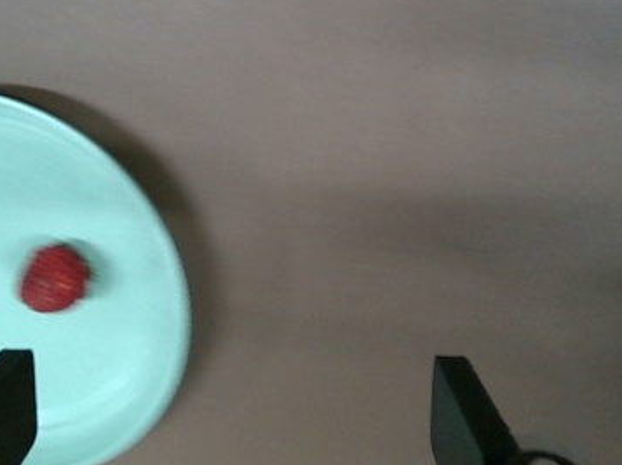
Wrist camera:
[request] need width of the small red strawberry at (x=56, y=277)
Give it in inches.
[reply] ~1.2 in
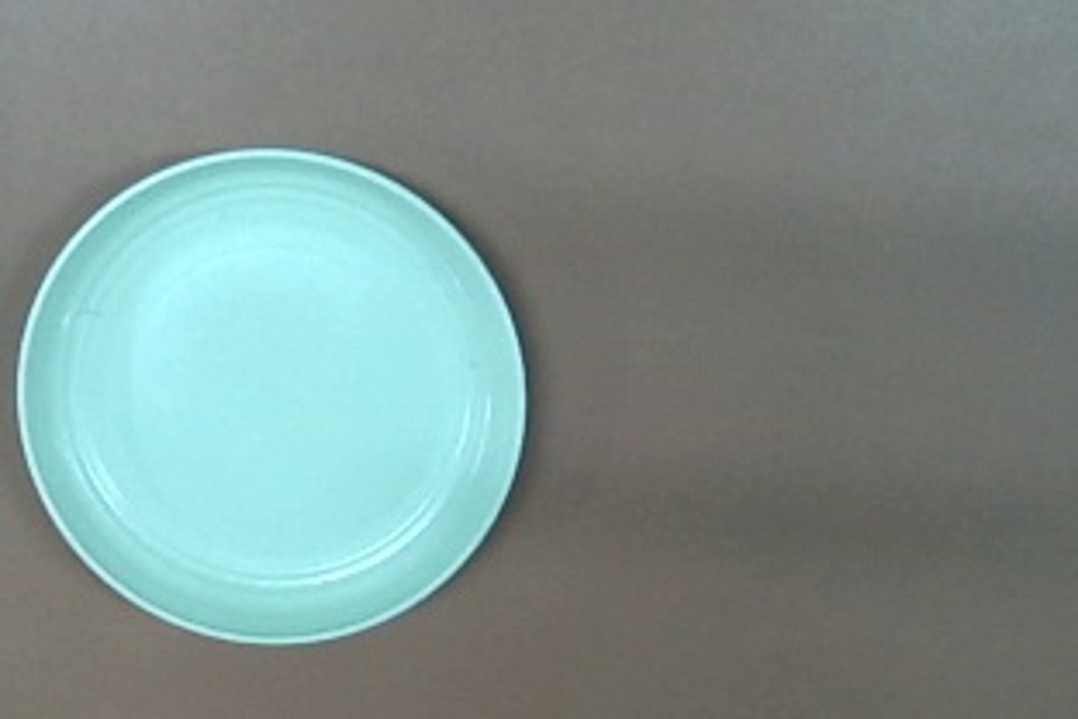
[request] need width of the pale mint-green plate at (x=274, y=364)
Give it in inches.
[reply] ~7.8 in
